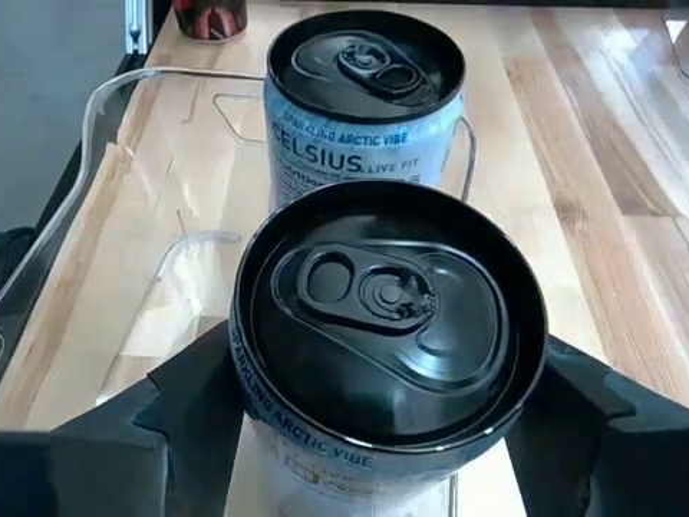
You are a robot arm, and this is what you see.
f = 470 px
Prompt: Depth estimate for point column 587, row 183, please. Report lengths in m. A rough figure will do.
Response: 0.34 metres or so.

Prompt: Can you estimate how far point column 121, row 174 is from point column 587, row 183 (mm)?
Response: Close to 329 millimetres.

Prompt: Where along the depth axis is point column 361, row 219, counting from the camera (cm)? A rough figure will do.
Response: Estimated at 9 centimetres.

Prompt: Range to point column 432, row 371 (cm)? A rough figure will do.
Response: About 8 centimetres from the camera.

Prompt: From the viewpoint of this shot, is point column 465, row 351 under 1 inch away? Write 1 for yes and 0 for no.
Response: 0

